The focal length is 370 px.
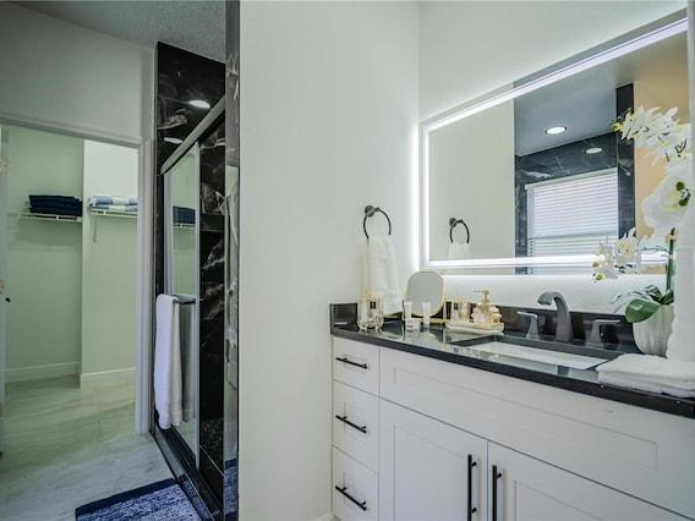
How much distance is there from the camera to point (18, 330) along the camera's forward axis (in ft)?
12.4

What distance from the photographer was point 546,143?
1552mm

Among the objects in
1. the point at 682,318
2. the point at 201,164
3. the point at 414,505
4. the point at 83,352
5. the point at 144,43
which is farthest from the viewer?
the point at 83,352

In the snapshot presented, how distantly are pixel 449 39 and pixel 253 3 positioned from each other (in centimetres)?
100

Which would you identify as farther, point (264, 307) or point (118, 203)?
point (118, 203)

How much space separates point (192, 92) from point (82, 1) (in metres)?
0.92

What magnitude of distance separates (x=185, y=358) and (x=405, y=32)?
2.13m

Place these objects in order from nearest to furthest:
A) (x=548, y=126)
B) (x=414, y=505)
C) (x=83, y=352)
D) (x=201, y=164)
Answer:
(x=414, y=505) < (x=548, y=126) < (x=201, y=164) < (x=83, y=352)

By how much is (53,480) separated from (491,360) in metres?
2.45

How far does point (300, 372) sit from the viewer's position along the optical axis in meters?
1.55

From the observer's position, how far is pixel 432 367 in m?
1.22

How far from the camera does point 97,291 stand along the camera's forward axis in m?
3.88

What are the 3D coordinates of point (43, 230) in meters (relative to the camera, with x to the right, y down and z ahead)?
(-3.12, -0.31, 3.89)

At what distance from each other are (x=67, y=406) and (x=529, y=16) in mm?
4153

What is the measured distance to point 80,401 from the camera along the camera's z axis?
3.25 m

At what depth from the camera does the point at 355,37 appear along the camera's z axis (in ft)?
5.86

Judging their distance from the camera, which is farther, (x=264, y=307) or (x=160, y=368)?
(x=160, y=368)

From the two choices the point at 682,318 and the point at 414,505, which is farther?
the point at 414,505

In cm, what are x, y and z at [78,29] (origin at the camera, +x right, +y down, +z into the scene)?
(-179, -154, 252)

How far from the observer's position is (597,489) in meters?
0.84

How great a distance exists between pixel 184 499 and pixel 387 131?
7.00 feet

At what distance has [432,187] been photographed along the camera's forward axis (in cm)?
199

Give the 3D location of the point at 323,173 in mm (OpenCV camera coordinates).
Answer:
(-104, -390, 1651)
